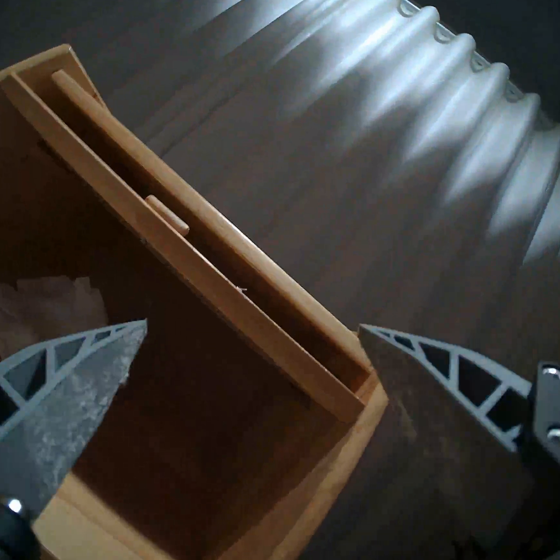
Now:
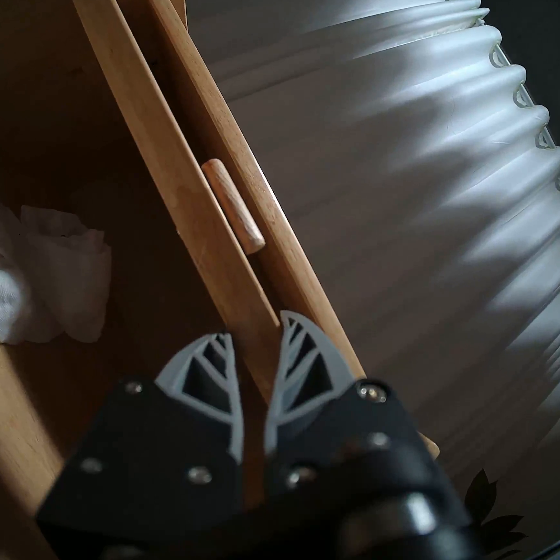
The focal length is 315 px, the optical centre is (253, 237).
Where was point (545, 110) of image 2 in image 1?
[468, 35]
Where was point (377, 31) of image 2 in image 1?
[287, 30]
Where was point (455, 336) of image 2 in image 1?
[467, 272]
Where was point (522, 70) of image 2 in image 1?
[433, 9]
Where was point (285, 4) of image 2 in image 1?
[197, 39]
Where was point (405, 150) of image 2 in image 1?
[352, 124]
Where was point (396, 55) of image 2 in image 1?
[311, 44]
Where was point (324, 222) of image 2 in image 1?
[303, 215]
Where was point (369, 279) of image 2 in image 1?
[364, 250]
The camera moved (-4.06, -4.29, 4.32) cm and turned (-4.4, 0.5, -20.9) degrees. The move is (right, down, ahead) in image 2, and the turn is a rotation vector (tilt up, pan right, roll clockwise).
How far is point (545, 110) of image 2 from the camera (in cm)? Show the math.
Same point in image 1: (468, 35)
Lens distortion: too large to triangulate
Estimated depth ≈ 126.0 cm
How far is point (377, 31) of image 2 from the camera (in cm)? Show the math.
Same point in image 1: (287, 30)
Lens distortion: too large to triangulate
Estimated depth ≈ 116.3 cm
